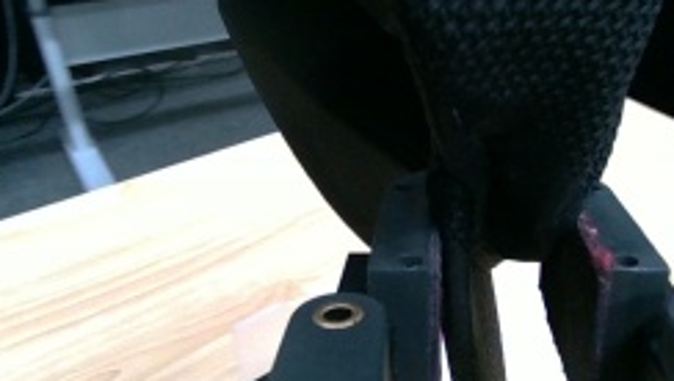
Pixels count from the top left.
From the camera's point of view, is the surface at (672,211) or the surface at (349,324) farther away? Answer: The surface at (672,211)
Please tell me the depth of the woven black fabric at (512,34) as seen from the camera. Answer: Roughly 2.5 in
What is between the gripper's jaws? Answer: A dark item with a textured, woven-looking surface
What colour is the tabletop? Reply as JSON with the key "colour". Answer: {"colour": "light brown"}
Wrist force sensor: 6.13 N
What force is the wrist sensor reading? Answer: The wrist force sensor reads 6.13 N.
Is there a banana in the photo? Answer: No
